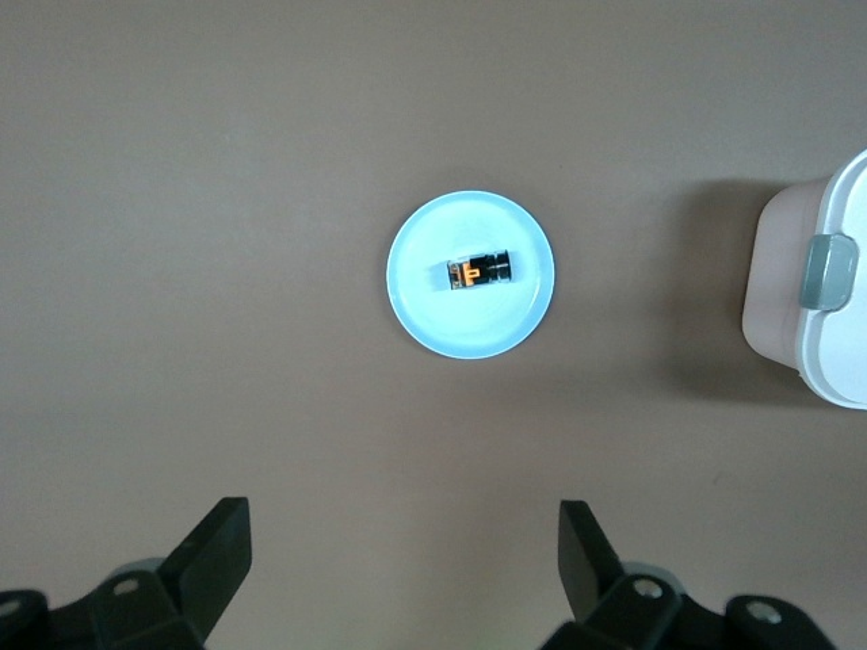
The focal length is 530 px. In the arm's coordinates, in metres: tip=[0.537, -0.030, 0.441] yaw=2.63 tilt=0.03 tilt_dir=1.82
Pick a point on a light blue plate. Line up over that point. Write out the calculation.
Light blue plate: at (480, 321)
Where the gripper would land: (421, 344)
Error right in the image ≈ 0.067 m
Error up in the image ≈ 0.024 m
Image right, in the arm's axes = (cos(yaw), sin(yaw)) = (cos(2.63), sin(2.63)) = (-0.872, 0.490)
Image up, in the arm's axes = (-sin(yaw), cos(yaw)) = (-0.490, -0.872)
Move = error right × image right + error up × image up = 0.067 × (-0.872, 0.490) + 0.024 × (-0.490, -0.872) = (-0.070, 0.012) m
Target = tip + move = (0.537, -0.030) + (-0.070, 0.012) = (0.467, -0.018) m
Distance to move = √((-0.070)² + 0.012²) = 0.071 m
Lined up already (within 0.02 m)? 0.071 ≥ 0.02, so no
